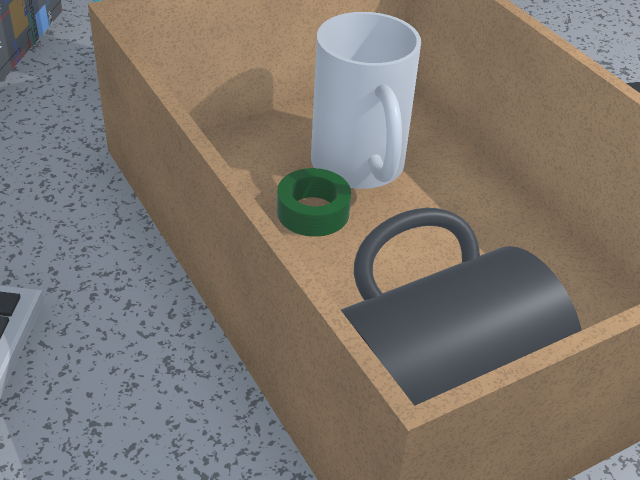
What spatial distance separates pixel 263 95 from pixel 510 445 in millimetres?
379

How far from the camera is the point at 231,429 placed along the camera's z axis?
0.500 metres

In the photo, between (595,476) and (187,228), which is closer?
(595,476)

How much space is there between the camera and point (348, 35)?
643 millimetres

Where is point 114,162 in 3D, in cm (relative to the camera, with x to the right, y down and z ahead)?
(-15.0, -5.7, 66.9)

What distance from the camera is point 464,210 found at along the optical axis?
0.642m

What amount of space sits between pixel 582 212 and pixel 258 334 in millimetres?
252

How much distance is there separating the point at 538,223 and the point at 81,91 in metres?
0.374

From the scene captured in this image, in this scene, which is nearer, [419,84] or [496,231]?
[496,231]

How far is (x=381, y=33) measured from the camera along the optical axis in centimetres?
64.3

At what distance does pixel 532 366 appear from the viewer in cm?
38.7

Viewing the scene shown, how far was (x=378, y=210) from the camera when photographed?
2.092 ft

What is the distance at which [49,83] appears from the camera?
2.429 feet

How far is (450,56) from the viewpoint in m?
0.693

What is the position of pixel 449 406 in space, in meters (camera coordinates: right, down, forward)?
(0.052, 0.067, 0.369)

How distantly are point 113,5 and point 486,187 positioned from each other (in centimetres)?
28.8

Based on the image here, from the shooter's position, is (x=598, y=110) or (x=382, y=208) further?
(x=382, y=208)
